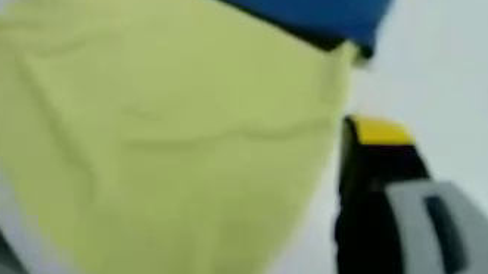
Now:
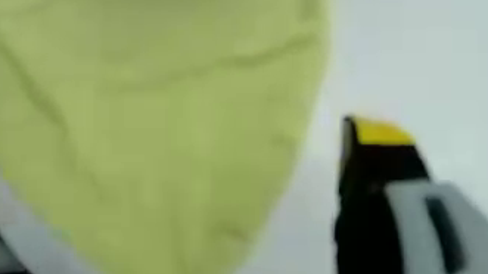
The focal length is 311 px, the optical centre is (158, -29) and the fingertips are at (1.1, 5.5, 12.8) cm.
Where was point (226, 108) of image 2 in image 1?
[242, 176]
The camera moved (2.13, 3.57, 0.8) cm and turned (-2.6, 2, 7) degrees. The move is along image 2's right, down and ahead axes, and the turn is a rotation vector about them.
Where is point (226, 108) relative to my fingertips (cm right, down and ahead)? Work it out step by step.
Match in image 1: (242, 176)
Lens distortion: too large to triangulate
Depth by eye ≈ 15.7 cm
Right of the camera ≈ 3.8 cm
Down from the camera ≈ 7.5 cm
Offset = (right, down, depth) - fingertips = (3.8, 7.5, 15.7) - (1.1, 5.5, 12.8) = (2.7, 2.0, 2.9) cm
Between the fingers? no
